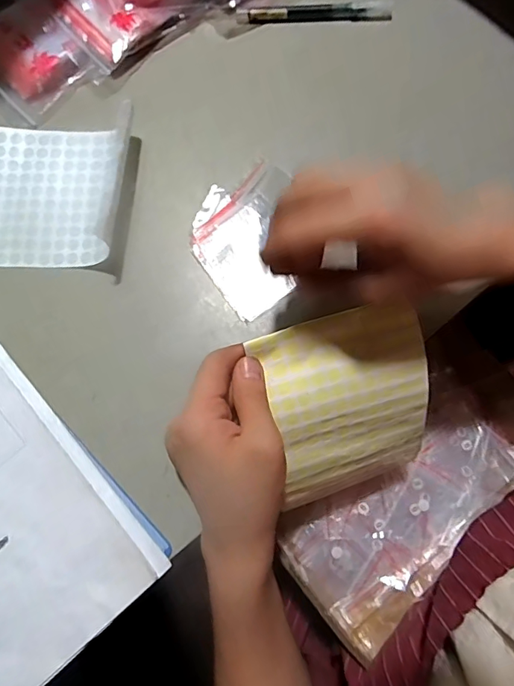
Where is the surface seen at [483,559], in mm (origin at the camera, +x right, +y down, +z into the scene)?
(125, 120, 258)

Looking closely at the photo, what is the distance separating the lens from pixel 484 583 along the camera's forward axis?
240 millimetres

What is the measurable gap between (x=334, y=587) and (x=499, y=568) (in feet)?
0.688

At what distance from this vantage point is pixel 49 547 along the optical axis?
321 millimetres

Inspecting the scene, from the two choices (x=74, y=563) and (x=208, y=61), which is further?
(x=208, y=61)

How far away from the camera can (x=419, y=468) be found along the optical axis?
43.3 centimetres

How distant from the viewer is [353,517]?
42.7 centimetres

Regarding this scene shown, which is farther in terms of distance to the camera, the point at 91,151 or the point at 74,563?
the point at 91,151

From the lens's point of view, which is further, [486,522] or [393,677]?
[486,522]

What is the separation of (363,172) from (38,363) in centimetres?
26.6

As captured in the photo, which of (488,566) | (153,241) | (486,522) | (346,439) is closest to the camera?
(488,566)

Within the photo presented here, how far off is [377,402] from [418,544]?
17.4cm

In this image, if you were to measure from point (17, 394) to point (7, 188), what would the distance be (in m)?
0.177

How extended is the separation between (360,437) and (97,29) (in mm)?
398

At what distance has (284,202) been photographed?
277 millimetres

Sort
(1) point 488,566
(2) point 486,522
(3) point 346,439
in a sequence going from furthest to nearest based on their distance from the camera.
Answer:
(3) point 346,439
(2) point 486,522
(1) point 488,566

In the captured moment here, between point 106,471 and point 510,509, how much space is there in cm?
27.1

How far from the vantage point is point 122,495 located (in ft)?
1.089

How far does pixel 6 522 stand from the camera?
32.6 centimetres

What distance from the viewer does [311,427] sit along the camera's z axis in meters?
0.338

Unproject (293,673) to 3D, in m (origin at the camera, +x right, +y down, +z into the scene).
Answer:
(0.026, 0.235, 0.330)

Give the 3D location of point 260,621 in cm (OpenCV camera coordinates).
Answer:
(0.2, 18.2, 30.2)

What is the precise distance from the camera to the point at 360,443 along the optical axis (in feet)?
1.152
